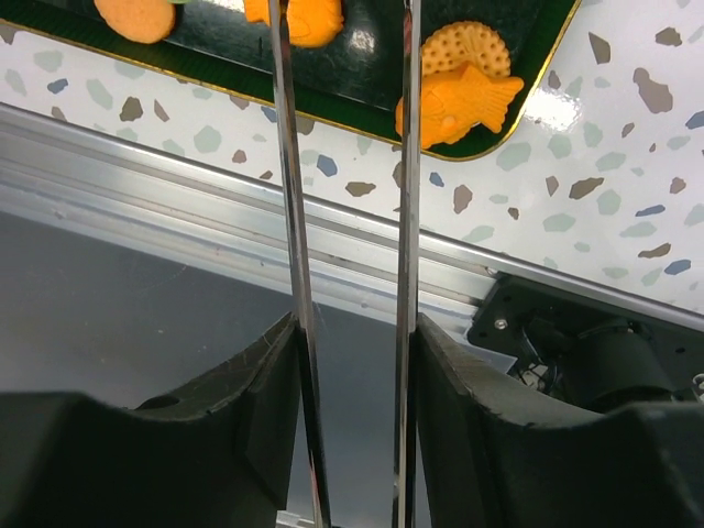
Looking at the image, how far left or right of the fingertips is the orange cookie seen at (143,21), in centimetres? 11.3 centimetres left
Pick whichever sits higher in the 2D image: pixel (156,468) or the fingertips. The fingertips
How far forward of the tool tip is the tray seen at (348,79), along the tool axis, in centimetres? About 15.4 centimetres
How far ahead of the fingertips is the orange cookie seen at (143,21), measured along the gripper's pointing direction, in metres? About 0.162 metres
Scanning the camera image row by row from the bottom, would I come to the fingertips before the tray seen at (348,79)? Yes
